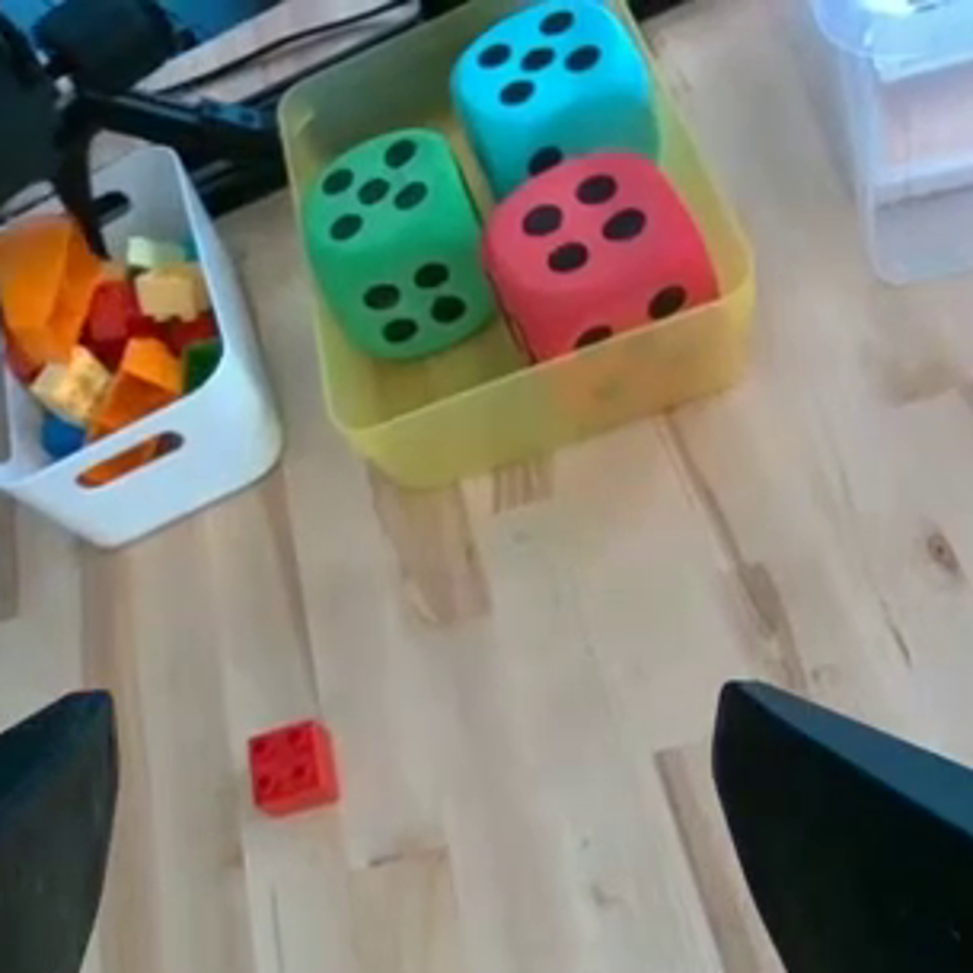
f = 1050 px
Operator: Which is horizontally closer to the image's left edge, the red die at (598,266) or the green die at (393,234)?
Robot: The green die.
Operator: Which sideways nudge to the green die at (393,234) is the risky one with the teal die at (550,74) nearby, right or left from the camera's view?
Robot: Right.
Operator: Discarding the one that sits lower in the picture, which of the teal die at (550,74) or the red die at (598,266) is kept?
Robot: The teal die.
